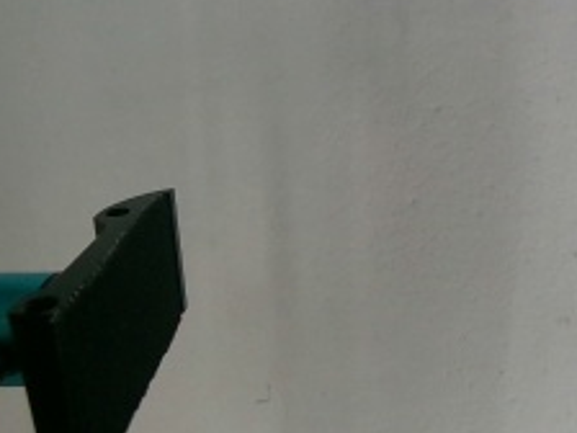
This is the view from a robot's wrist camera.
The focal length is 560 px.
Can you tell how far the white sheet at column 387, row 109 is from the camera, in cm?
18.1 cm

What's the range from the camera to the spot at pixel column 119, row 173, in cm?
18.1 cm

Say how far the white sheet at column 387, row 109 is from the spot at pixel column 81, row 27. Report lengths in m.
0.097 m

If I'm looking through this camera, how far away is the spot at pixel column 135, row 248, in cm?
8.6 cm

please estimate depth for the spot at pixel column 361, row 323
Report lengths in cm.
20.2 cm

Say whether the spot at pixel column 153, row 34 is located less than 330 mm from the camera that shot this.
yes

